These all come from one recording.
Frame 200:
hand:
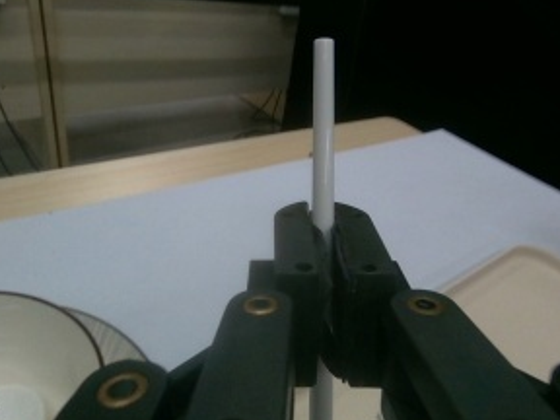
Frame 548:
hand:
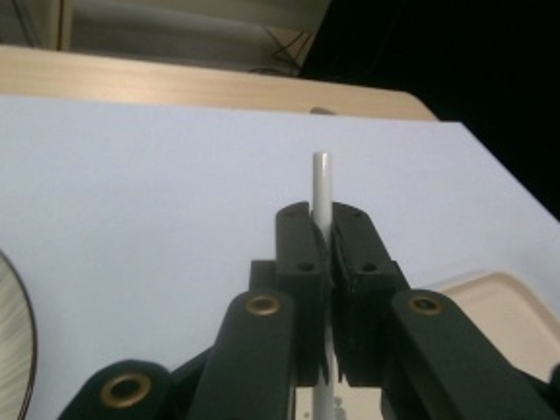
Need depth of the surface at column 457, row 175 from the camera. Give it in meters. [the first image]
The surface at column 457, row 175 lies at roughly 0.570 m from the camera.
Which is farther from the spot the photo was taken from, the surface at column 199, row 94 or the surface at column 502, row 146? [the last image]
Of the pair the surface at column 199, row 94 and the surface at column 502, row 146, the one farther out is the surface at column 502, row 146.
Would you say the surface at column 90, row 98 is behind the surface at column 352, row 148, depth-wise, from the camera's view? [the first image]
yes
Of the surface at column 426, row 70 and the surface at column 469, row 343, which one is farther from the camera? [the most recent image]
Ranking the surface at column 469, row 343 and the surface at column 426, row 70 by depth, the farther comes out as the surface at column 426, row 70.
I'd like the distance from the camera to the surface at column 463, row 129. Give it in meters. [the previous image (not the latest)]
The surface at column 463, row 129 appears at a camera distance of 1.230 m.
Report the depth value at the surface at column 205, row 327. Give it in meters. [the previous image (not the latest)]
By my estimate, the surface at column 205, row 327 is 0.289 m from the camera.
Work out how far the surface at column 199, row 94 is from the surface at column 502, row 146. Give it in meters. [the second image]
The estimated distance from the surface at column 502, row 146 to the surface at column 199, row 94 is 0.947 m.
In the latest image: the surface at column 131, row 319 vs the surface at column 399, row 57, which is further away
Checking the surface at column 131, row 319 against the surface at column 399, row 57, the farther from the camera turns out to be the surface at column 399, row 57.
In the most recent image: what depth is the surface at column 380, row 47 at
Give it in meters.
By my estimate, the surface at column 380, row 47 is 1.456 m from the camera.
